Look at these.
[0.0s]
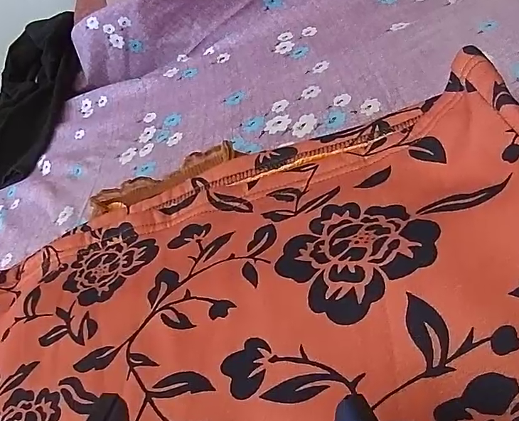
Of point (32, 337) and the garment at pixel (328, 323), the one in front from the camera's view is the garment at pixel (328, 323).
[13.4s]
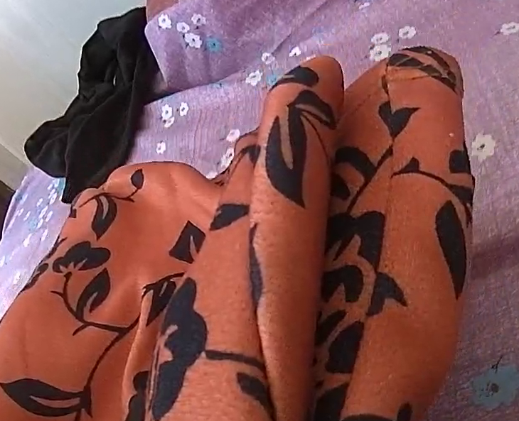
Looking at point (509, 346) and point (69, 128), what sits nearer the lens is point (509, 346).
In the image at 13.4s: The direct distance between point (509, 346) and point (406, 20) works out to 351 mm.
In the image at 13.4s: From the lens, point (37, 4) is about 867 mm away.
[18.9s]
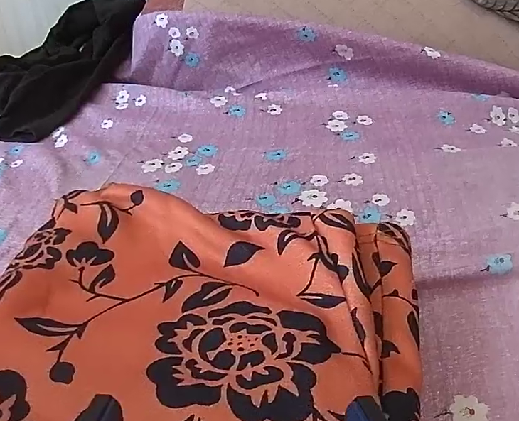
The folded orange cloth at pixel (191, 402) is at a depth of 149 mm.
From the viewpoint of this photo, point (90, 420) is 88 mm away.
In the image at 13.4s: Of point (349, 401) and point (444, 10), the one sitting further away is point (444, 10).
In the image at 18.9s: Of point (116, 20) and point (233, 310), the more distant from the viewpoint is point (116, 20).
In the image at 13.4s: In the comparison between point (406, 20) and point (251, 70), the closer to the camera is point (406, 20).
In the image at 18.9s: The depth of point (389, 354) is 181 mm.
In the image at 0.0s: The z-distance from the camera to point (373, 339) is 166 mm.
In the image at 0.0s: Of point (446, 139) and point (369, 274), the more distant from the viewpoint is point (446, 139).
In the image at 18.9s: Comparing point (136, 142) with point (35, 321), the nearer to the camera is point (35, 321).
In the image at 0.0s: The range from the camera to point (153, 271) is 256 mm.
